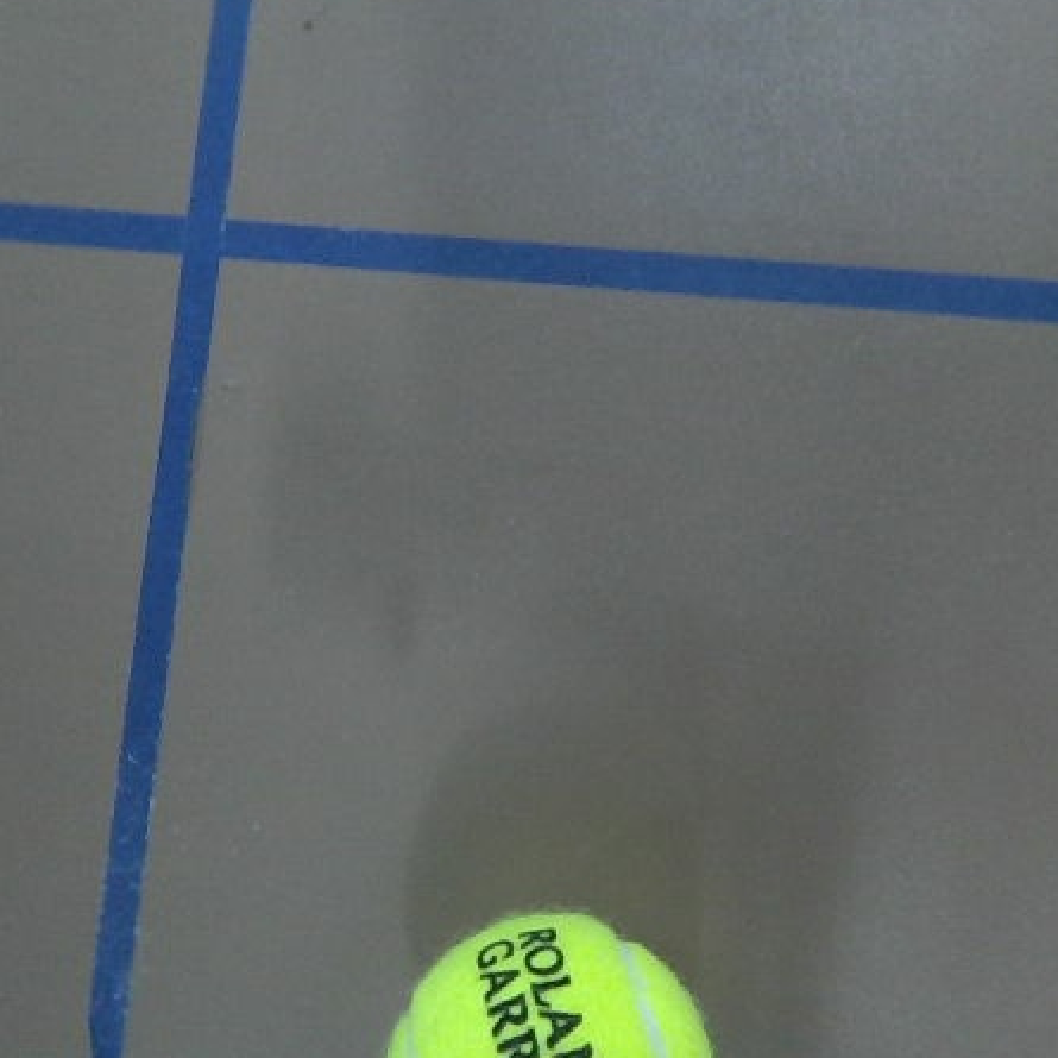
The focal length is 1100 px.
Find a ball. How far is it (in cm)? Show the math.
Location: (543, 990)
Edge pixels: (417, 989), (683, 989)
Size in the image = 683 − 417 = 266 px
True size ≈ 5.6 cm
Depth = focal length × true size / size in the image = 1100 × 5.6 / 266 = 23.2 cm
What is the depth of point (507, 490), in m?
0.273
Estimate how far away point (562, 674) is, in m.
0.270
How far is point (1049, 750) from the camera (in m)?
0.260
